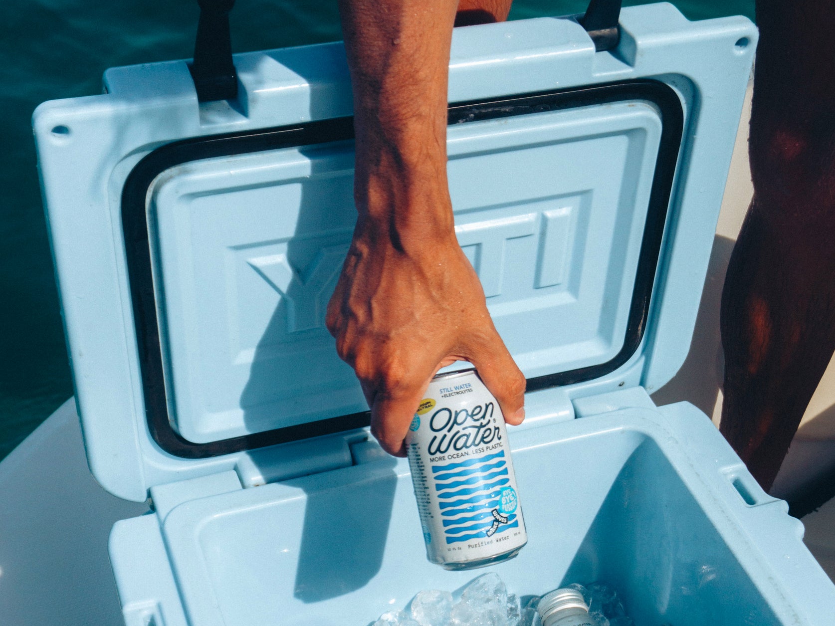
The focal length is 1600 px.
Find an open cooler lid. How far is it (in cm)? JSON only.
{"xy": [280, 223], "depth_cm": 110.5}
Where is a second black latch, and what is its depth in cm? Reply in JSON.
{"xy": [215, 2], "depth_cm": 102.2}
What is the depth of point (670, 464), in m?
1.25
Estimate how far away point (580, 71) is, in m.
1.11
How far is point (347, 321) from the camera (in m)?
1.11
